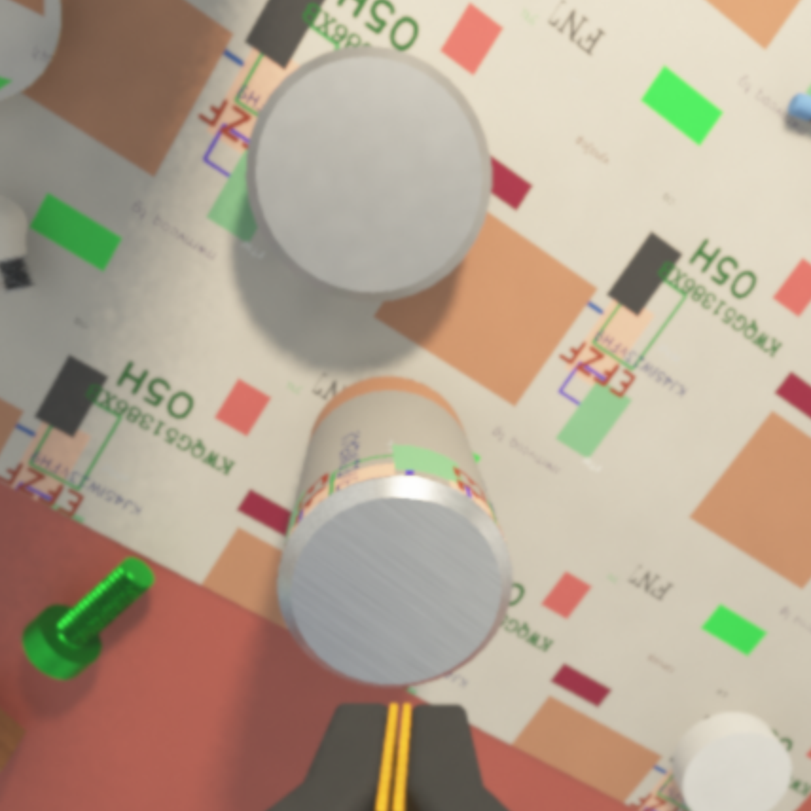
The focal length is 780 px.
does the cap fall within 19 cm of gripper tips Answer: no
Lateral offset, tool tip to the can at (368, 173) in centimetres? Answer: 1.8 left
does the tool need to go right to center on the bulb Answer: no
